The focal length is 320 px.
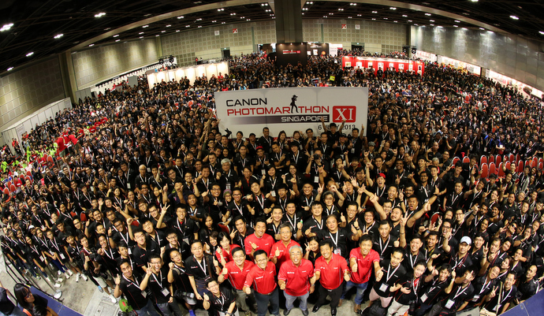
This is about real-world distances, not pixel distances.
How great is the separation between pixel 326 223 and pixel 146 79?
2639cm

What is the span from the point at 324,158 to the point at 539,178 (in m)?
4.92

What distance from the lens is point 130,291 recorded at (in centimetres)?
407

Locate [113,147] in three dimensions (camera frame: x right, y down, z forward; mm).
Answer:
(-4926, -319, 9820)

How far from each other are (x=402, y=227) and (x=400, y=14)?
33.4 meters

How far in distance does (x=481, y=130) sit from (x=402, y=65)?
46.5ft

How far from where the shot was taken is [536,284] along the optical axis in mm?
4527

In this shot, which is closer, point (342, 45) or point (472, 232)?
point (472, 232)

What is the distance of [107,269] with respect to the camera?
5582mm

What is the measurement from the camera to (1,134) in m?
18.8

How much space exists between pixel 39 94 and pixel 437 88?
2778cm

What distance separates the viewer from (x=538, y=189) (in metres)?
6.55

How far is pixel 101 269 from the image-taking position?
5.21 metres

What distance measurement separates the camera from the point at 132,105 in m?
16.9

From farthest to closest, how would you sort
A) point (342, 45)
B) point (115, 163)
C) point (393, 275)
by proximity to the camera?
point (342, 45) → point (115, 163) → point (393, 275)

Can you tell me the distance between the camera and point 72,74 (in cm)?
2741

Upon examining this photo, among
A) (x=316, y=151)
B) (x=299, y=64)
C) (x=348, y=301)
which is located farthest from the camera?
(x=299, y=64)

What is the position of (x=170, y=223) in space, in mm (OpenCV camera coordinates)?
(-1653, 1067, 5141)

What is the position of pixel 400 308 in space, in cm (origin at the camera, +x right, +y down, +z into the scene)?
(165, 193, 403)

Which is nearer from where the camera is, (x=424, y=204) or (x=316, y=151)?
(x=424, y=204)

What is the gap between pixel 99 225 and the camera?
17.0 feet

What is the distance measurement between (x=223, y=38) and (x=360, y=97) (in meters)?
42.0

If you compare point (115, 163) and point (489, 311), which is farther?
point (115, 163)
